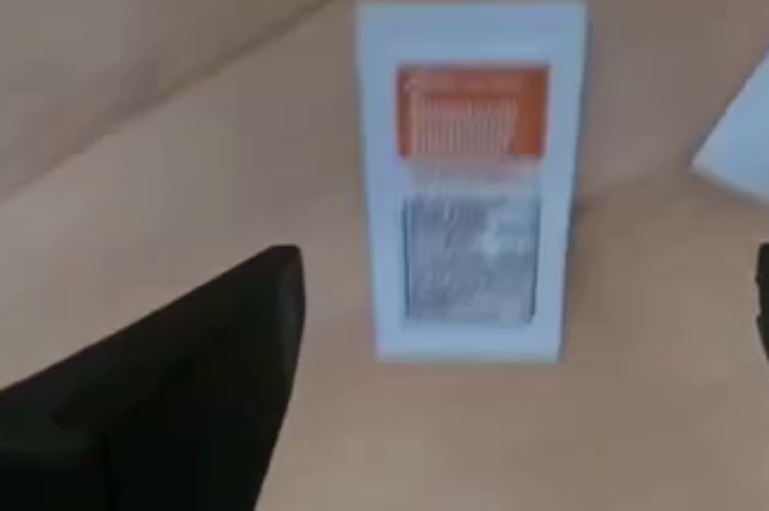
**Question:** the move, not forward, that aims the claw at the orange-printed packet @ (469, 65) in millimeters? Roughly is fine. Don't use digits.
**Answer:** Left ten millimetres; up thirty millimetres

**Question:** How far does the arm still need to advance before the fingertips are even with the orange-printed packet in millimeters? Roughly is fine. Don't use digits.
**Answer:** Ten millimetres

